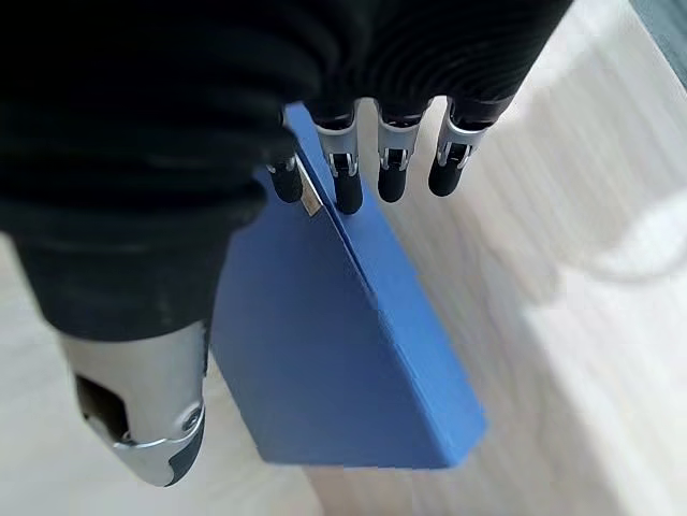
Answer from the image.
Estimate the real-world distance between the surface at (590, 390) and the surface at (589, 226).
4.7 inches

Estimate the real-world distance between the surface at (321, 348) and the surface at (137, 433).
5.1 inches

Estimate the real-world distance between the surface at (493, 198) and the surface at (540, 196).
1.1 inches

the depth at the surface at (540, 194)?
9.0 inches

